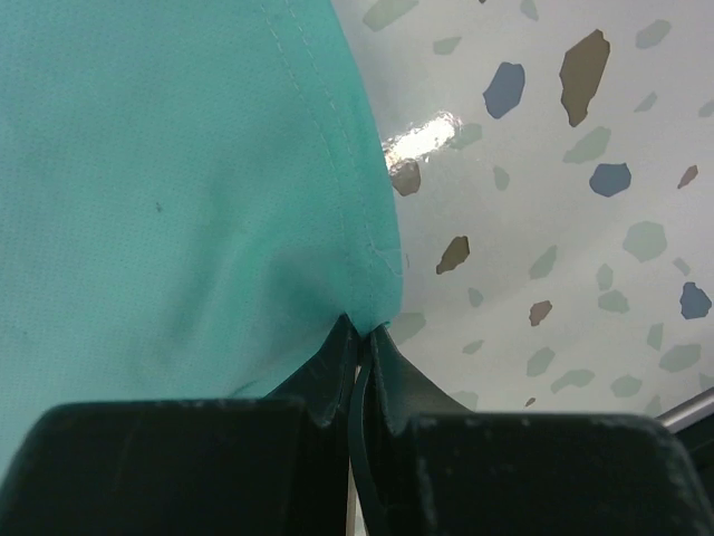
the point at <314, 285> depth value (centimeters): 14.2
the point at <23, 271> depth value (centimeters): 12.8
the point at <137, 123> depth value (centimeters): 11.8
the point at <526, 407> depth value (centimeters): 18.6
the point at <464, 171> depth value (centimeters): 13.9
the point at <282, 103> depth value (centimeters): 12.1
